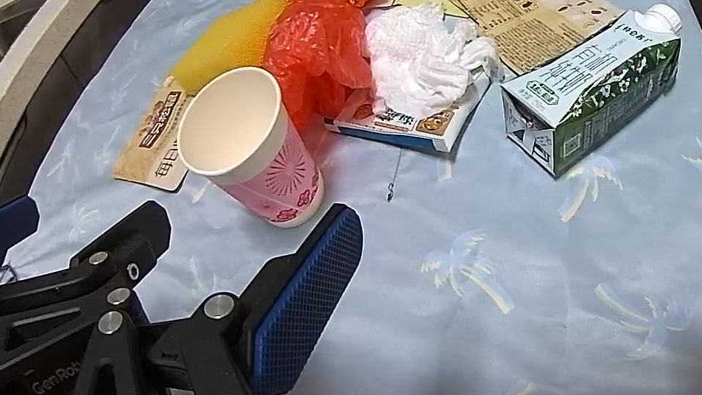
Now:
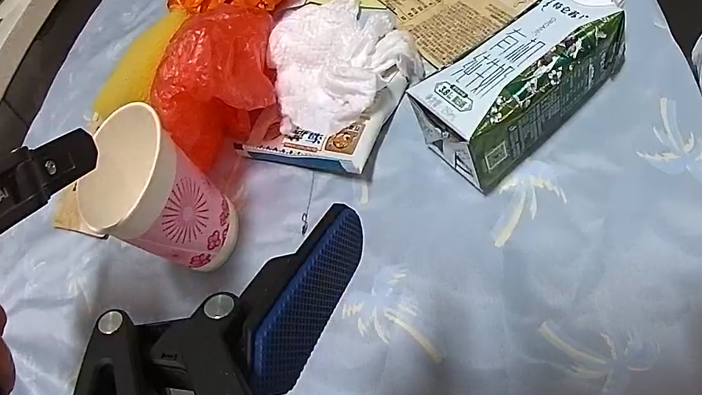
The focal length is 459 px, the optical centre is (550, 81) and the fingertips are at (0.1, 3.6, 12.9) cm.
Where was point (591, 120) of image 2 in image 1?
[646, 127]
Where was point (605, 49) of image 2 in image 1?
[663, 69]
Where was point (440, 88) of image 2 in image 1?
[531, 85]
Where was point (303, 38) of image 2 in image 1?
[396, 34]
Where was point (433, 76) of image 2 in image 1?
[522, 76]
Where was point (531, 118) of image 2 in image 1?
[601, 118]
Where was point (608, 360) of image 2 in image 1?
[649, 319]
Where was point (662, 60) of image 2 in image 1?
out of view
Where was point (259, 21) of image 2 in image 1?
[357, 14]
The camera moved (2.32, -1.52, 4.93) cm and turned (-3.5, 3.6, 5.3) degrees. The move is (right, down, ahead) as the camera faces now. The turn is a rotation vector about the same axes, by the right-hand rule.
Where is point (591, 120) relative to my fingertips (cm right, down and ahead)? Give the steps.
Match in image 1: (646, 127)
Lens distortion: small
Corrected for the turn = (646, 127) rotated by (3.5, -3.6, -5.3) degrees = (618, 91)
Shift in y = 91 - 120 = -29 px
Pixels from centre = 91 - 81 = 10 px
Depth = (focal length * move down - pixels from centre * move ahead) / shift = (459 * (-1.52) - 10 * 4.93) / (-29) = (-697.68 - 49.3) / (-29) = -746.98 / (-29) = 25.8 cm
Right of the camera = (x - centre x) * depth / focal length = (591 - 550) * 25.8 / 459 = 2.3 cm
Down from the camera = (y - centre y) * depth / focal length = (120 - 81) * 25.8 / 459 = 2.2 cm
Offset = (right, down, depth) - fingertips = (2.3, 2.2, 25.8) - (0.1, 3.6, 12.9) = (2.2, -1.4, 12.9) cm
Between the fingers? no
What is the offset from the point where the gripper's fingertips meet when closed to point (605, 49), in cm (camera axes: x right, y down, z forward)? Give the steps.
Match in image 1: (663, 69)
Lens distortion: too large to triangulate
Depth by eye ≈ 25.1 cm
Right of the camera = (x - centre x) * depth / focal length = (605 - 550) * 25.1 / 459 = 3.0 cm
Down from the camera = (y - centre y) * depth / focal length = (49 - 81) * 25.1 / 459 = -1.7 cm
Offset = (right, down, depth) - fingertips = (3.0, -1.7, 25.1) - (0.1, 3.6, 12.9) = (2.9, -5.3, 12.2) cm
Between the fingers? no
